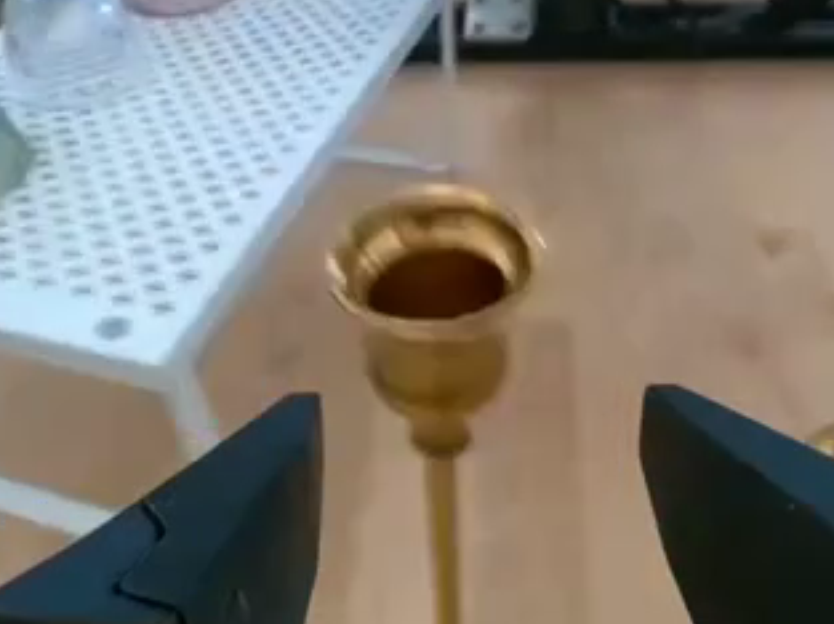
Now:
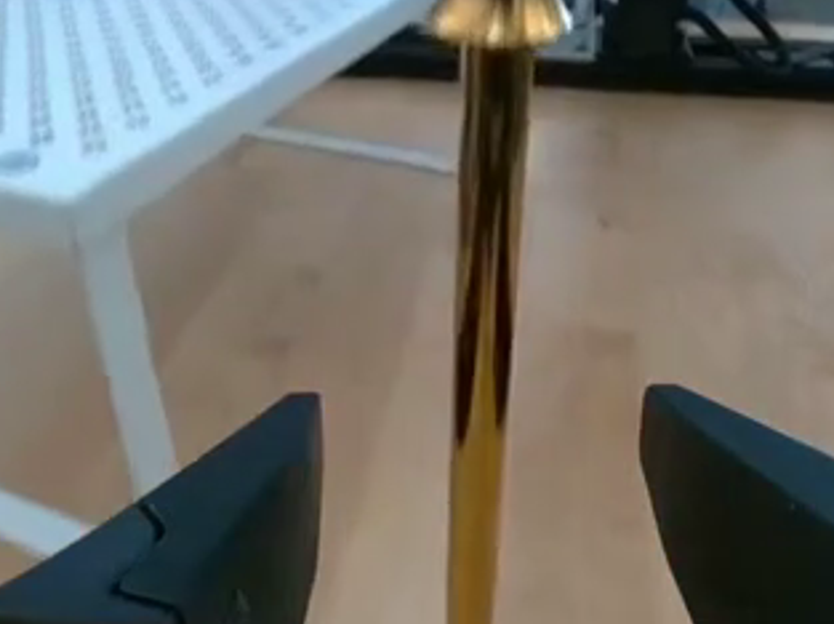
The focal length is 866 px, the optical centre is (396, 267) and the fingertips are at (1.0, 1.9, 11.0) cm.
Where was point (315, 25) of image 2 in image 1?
[316, 118]
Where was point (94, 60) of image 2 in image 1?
[134, 192]
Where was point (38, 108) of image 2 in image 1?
[109, 259]
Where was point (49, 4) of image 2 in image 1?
[76, 117]
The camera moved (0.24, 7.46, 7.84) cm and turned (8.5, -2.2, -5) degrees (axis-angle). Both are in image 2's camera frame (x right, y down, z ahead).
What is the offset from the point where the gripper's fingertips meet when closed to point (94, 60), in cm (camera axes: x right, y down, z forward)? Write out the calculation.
Same point in image 1: (134, 192)
Lens distortion: small
Without the rotation = (134, 192) rotated by (-8.5, 2.2, 5) degrees = (173, 300)
Parallax in y = 300 - 60 = 240 px
Pixels from centre = 300 - 267 = 33 px
Depth = (focal length · move down - pixels from centre · move ahead) / parallax = (866 · 7.46 - 33 · 7.84) / 240 = (6460.36 - 258.72) / 240 = 6201.64 / 240 = 25.8 cm
Right of the camera = (x - centre x) · depth / focal length = (94 - 396) · 25.8 / 866 = -9.0 cm
Down from the camera = (y - centre y) · depth / focal length = (60 - 267) · 25.8 / 866 = -6.2 cm
From the fingertips = (right, down, depth) - fingertips = (-9.0, -6.2, 25.8) - (1.0, 1.9, 11.0) = (-10.0, -8.1, 14.8) cm
Would closing now pinch that exact spot? no
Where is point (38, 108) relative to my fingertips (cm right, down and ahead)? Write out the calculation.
Same point in image 1: (109, 259)
Lens distortion: small
Without the rotation = (109, 259) rotated by (-8.5, 2.2, 5) degrees = (140, 364)
Parallax in y = 364 - 108 = 256 px
Pixels from centre = 364 - 267 = 97 px
Depth = (focal length · move down - pixels from centre · move ahead) / parallax = (866 · 7.46 - 97 · 7.84) / 256 = (6460.36 - 760.48) / 256 = 5699.88 / 256 = 22.3 cm
Right of the camera = (x - centre x) · depth / focal length = (38 - 396) · 22.3 / 866 = -9.2 cm
Down from the camera = (y - centre y) · depth / focal length = (108 - 267) · 22.3 / 866 = -4.1 cm
From the fingertips = (right, down, depth) - fingertips = (-9.2, -4.1, 22.3) - (1.0, 1.9, 11.0) = (-10.2, -6.0, 11.3) cm
Would closing now pinch that exact spot? no
